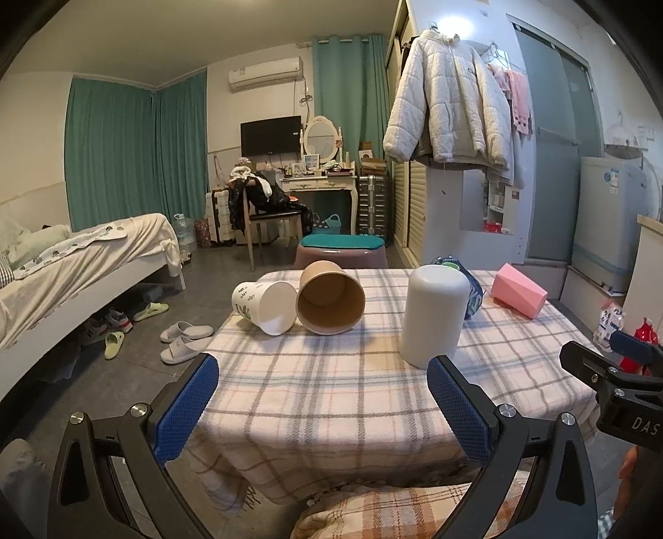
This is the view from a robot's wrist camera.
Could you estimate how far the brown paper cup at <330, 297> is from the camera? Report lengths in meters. Its depth is about 0.394 m.
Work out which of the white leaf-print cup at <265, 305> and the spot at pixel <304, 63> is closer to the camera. Looks like the white leaf-print cup at <265, 305>.
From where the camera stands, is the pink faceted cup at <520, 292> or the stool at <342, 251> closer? It looks like the pink faceted cup is nearer.
